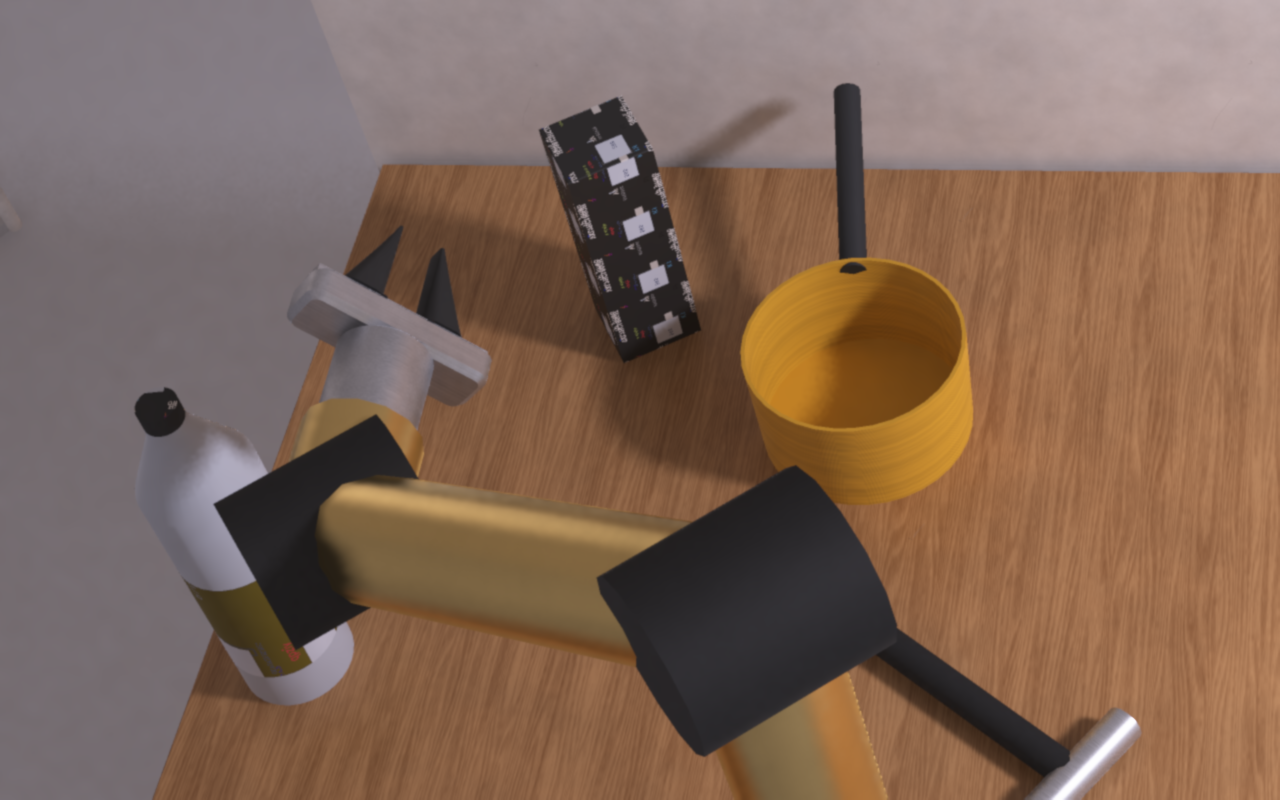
Query: Give the depth of the pot at (860, 358) relative to the camera.
[A] 3.90 m
[B] 2.68 m
[C] 1.84 m
[D] 1.26 m
Result: [C] 1.84 m
Query: From the camera, how far is the box at (621, 227)?
[A] 7.29 m
[B] 2.84 m
[C] 4.55 m
[D] 1.78 m
Result: [D] 1.78 m
Query: Point (570, 435) vs the hammer at (1015, 729): is the first one farther from the camera?
[A] Yes
[B] No
Result: [A] Yes
Query: Tell me if point (570, 158) is nearer to the camera than 4 m.
[A] No
[B] Yes
Result: [B] Yes
Query: How far are point (261, 781) and the pot at (860, 358) from each other?
[A] 0.30 m
[B] 0.57 m
Result: [B] 0.57 m
Query: How far away from the viewer does the bottle at (209, 556) sit?
[A] 1.59 m
[B] 3.24 m
Result: [A] 1.59 m
